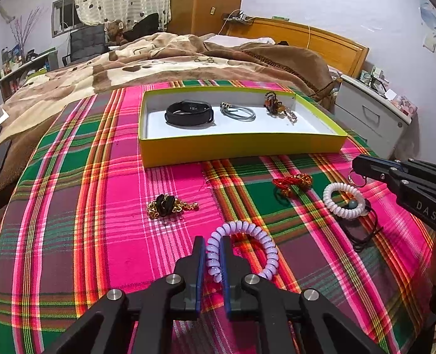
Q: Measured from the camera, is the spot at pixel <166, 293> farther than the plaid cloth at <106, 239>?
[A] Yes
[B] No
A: B
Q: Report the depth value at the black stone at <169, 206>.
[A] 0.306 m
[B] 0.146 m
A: B
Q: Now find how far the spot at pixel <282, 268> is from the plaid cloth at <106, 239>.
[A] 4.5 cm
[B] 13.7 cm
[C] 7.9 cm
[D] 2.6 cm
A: B
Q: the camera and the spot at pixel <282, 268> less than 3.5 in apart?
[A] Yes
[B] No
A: B
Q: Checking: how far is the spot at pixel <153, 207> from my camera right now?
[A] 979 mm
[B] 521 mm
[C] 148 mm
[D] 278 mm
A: C
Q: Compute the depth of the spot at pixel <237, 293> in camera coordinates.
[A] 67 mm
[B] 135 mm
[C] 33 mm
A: A
